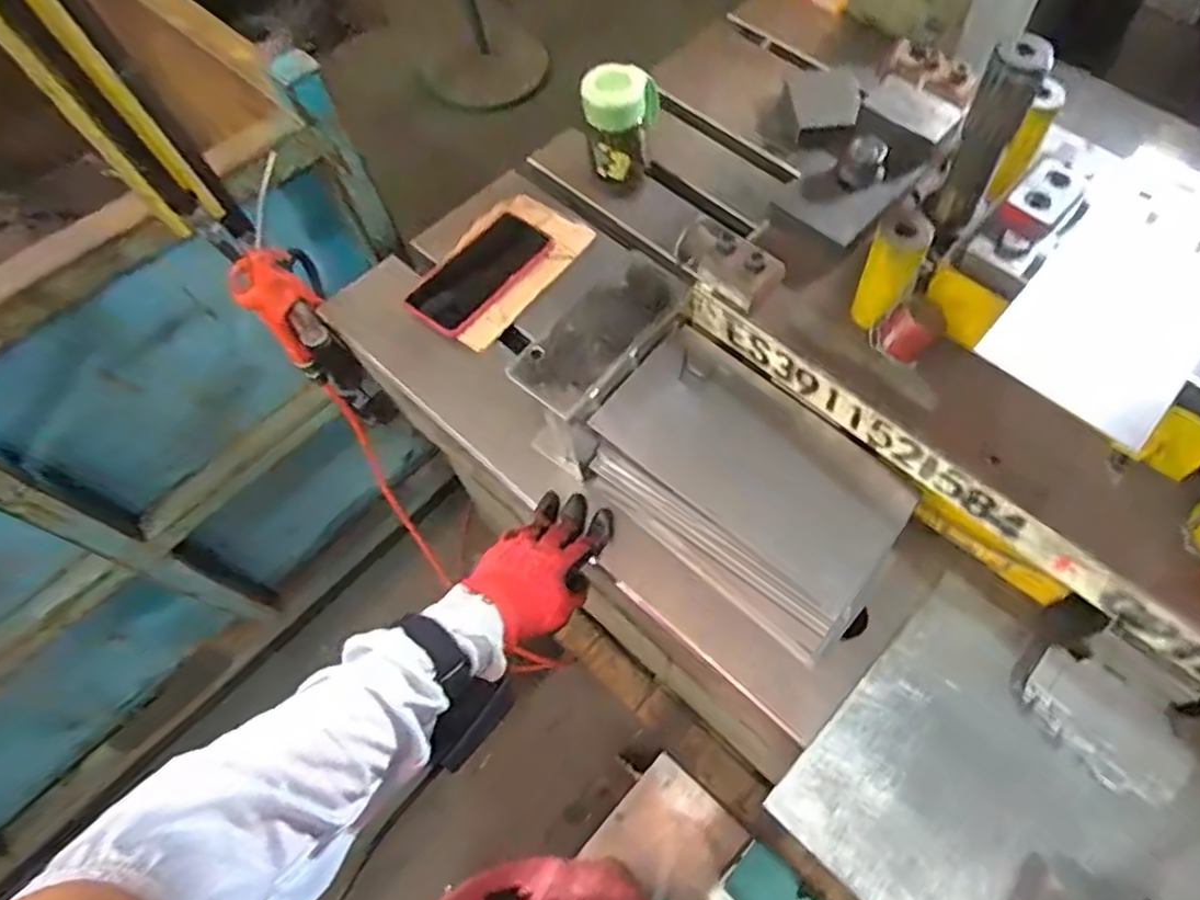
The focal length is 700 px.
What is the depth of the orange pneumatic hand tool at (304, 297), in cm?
77.4
